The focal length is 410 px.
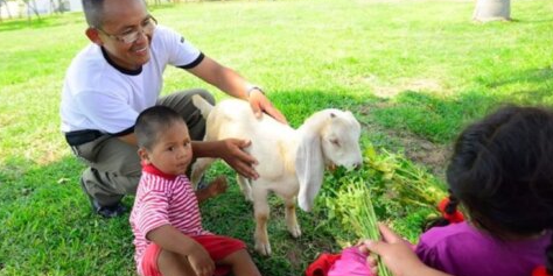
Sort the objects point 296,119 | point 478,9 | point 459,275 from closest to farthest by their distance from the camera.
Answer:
point 459,275, point 296,119, point 478,9

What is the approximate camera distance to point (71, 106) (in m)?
2.92

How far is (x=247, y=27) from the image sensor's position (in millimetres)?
14758

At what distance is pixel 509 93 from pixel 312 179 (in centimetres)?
407

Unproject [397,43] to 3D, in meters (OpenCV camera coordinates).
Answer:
(2.70, -2.13, 9.44)

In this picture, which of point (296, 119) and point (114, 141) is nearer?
point (114, 141)

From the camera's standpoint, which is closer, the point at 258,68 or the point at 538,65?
the point at 538,65

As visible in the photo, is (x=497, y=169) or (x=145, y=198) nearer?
(x=497, y=169)

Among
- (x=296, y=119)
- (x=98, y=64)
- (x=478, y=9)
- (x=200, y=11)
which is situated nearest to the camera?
(x=98, y=64)

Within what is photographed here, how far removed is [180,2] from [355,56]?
4014 cm

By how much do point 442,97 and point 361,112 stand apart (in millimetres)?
1215

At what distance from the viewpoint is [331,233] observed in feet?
9.69

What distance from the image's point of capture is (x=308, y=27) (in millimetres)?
13418

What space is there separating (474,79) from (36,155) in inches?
230

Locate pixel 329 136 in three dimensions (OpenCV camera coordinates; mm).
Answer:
(277, -6, 2194)

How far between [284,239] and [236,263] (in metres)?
0.61

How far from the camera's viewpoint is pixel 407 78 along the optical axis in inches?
255

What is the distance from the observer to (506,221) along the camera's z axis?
4.26ft

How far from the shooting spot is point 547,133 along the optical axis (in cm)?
124

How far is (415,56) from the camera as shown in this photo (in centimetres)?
786

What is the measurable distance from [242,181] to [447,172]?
2155mm

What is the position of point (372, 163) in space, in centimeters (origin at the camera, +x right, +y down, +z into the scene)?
(53, 14, 230)

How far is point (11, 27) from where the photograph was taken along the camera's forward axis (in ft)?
84.9
